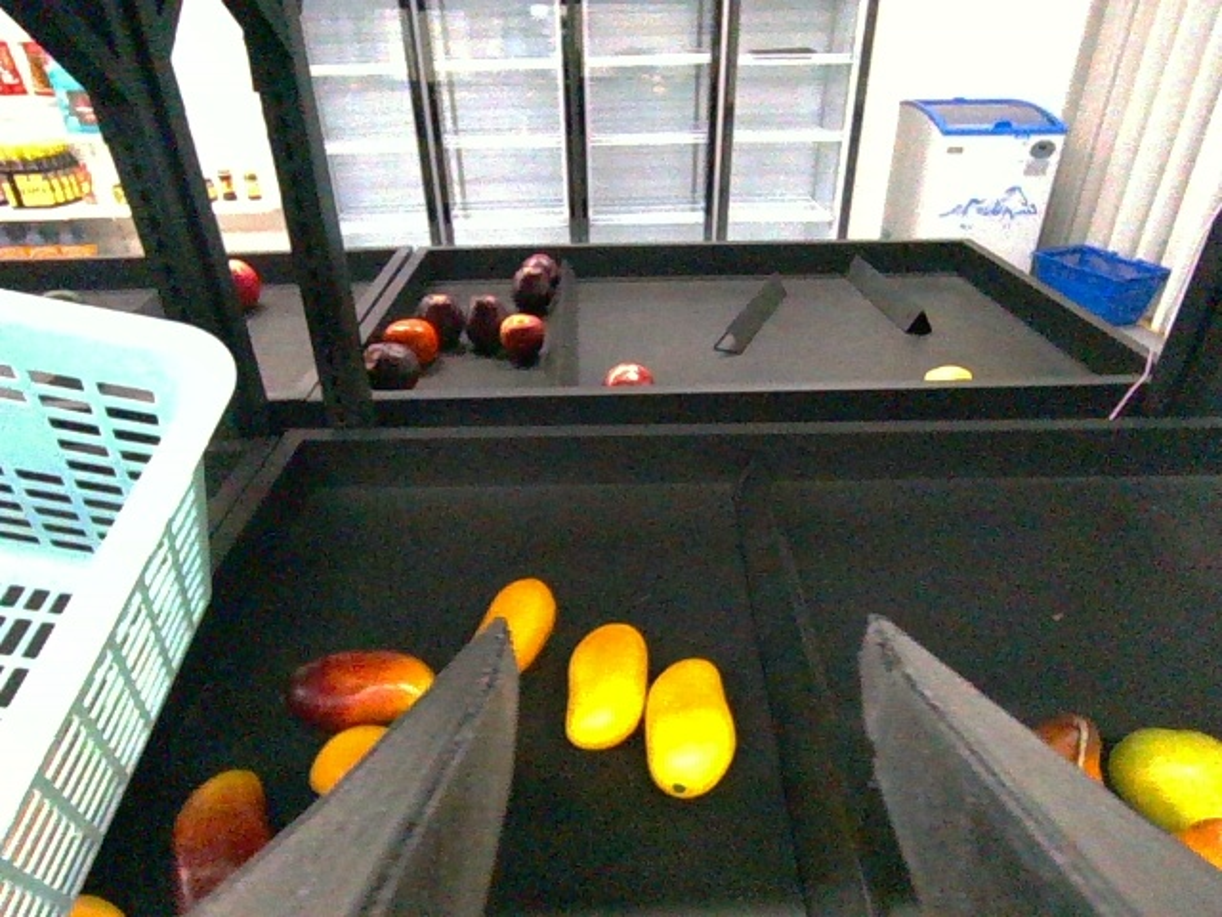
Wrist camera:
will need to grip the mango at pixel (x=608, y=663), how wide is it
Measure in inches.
Best guess: 2.4 inches.
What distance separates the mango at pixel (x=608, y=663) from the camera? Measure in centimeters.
Close to 60.8 centimeters.
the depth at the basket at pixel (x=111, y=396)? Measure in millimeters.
Maybe 357 millimeters.
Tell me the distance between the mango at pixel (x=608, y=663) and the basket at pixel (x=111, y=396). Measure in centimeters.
About 39.2 centimeters.
